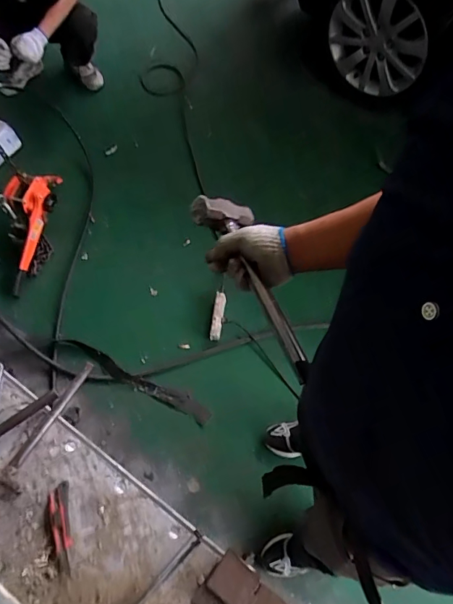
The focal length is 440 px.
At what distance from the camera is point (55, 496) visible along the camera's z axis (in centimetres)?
89.7

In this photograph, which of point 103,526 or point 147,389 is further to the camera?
point 147,389

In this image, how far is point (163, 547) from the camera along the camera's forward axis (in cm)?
86.0

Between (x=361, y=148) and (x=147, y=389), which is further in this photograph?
(x=361, y=148)

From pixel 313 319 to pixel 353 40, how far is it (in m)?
1.188

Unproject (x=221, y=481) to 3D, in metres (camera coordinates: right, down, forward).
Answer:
(-0.014, 0.567, 1.365)

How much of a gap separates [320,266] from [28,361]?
49.91 inches

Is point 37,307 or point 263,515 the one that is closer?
point 263,515

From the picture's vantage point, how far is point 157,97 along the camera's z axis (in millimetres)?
2112

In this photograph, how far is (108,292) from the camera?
5.773ft

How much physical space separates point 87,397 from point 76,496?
61.3cm

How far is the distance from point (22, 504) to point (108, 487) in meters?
0.181

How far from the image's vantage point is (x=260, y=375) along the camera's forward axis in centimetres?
147.3

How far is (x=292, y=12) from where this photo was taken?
91.74 inches

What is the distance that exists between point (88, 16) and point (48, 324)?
1.304 meters

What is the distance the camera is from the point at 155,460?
56.18 inches

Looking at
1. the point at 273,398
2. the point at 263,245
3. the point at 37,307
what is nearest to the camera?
the point at 263,245

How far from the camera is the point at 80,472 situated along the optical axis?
93.6 centimetres

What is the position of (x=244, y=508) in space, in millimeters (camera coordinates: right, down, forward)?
(55, 633, 1318)

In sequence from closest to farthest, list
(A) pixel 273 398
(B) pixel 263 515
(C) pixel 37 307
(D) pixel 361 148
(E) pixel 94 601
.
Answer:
(E) pixel 94 601 < (B) pixel 263 515 < (A) pixel 273 398 < (C) pixel 37 307 < (D) pixel 361 148

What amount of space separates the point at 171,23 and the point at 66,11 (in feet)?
2.494

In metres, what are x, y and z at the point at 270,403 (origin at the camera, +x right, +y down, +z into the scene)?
(0.145, 0.336, 1.426)

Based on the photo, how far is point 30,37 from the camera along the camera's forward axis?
1789 millimetres
